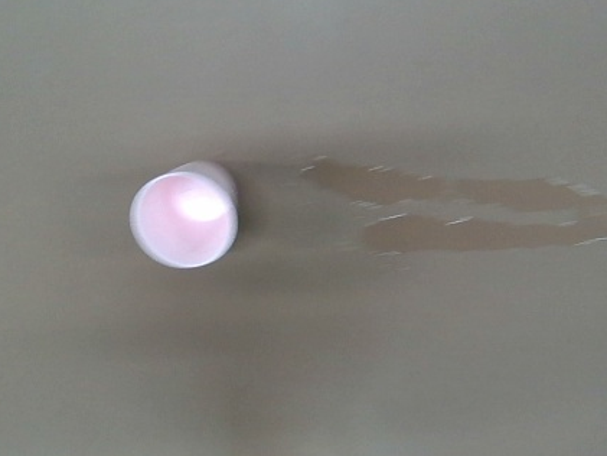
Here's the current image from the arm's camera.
Quick check: width of the pink cup? A rough figure will do.
=> Approx. 3 inches.
